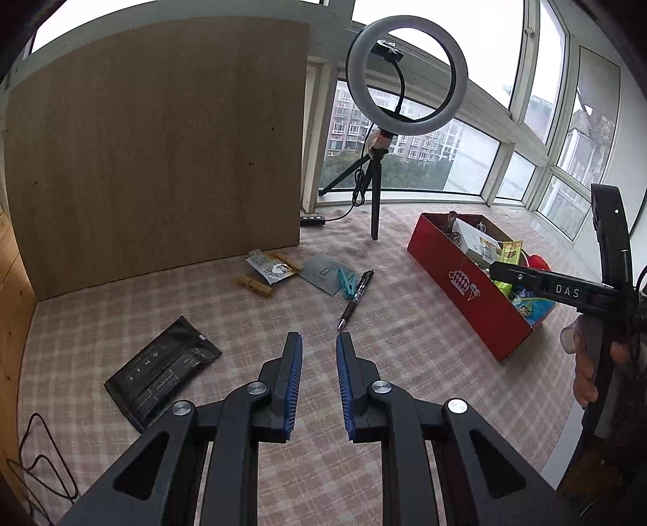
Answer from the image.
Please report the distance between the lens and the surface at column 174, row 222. It's 12.8in away.
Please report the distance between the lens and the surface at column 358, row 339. It's 12.5in away.
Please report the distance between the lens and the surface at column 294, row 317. It's 13.0in away.
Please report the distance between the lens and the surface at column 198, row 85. It's 9.5in away.
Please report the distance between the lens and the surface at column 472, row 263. It's 13.5in away.
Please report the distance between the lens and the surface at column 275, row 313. It's 13.0in away.
